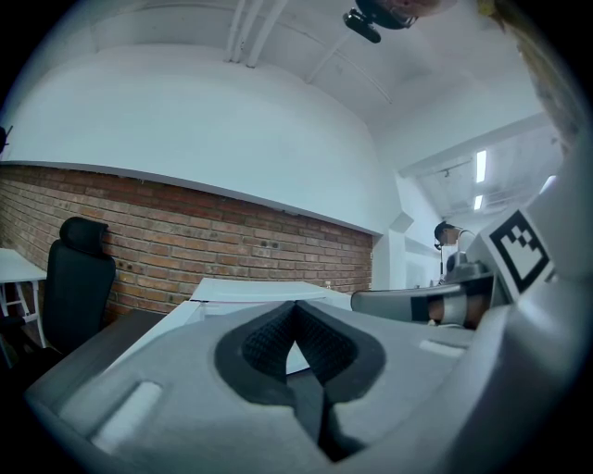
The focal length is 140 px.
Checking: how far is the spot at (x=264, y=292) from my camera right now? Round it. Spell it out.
thirty-eight centimetres
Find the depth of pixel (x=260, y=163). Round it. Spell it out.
seventy-five centimetres
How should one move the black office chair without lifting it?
Push it gently by its backrest.
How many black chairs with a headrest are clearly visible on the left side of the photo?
There is one black chair with a headrest clearly visible on the left.
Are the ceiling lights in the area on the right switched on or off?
The ceiling lights on the right are switched on.
